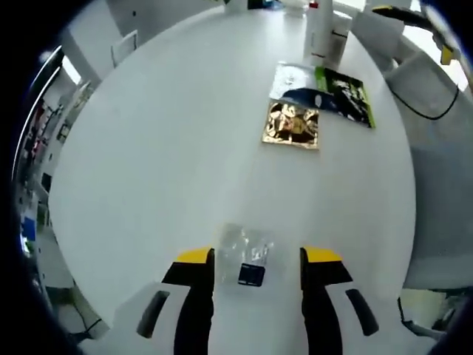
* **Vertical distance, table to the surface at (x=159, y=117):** 0.0cm.
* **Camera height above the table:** 14.5cm.
